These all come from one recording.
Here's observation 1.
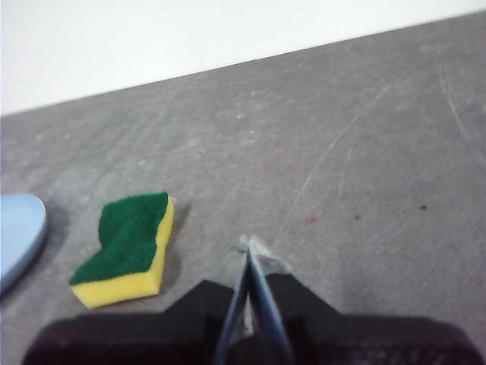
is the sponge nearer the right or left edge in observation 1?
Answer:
Left.
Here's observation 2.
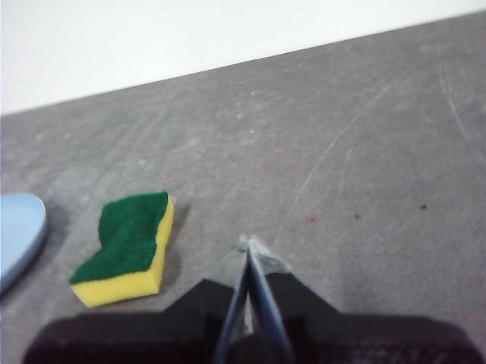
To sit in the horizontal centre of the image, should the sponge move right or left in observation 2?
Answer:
Right.
